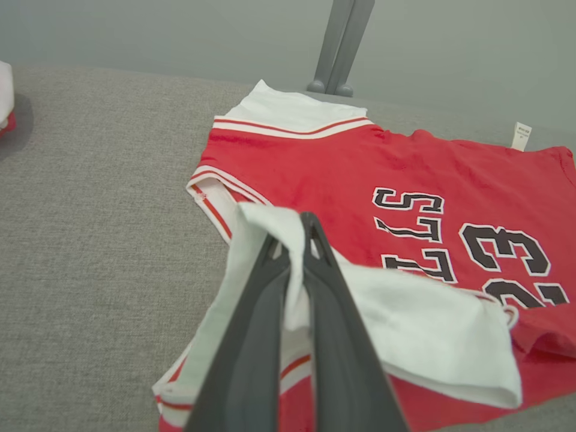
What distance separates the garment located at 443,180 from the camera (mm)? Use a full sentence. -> The scene depth at the garment located at 443,180 is 269 mm.
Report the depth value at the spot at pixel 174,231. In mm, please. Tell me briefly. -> The spot at pixel 174,231 sits 194 mm from the camera.
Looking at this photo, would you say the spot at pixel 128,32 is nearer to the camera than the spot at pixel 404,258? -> no
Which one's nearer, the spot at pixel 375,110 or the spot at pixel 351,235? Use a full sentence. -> Measured from the camera, the closer of the spot at pixel 375,110 and the spot at pixel 351,235 is the spot at pixel 351,235.
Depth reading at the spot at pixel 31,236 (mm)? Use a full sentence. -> Measured from the camera, the spot at pixel 31,236 is 175 mm away.
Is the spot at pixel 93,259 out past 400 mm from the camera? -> no
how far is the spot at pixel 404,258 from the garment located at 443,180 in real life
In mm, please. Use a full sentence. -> Going straight from the garment located at 443,180 to the spot at pixel 404,258 covers 105 mm.
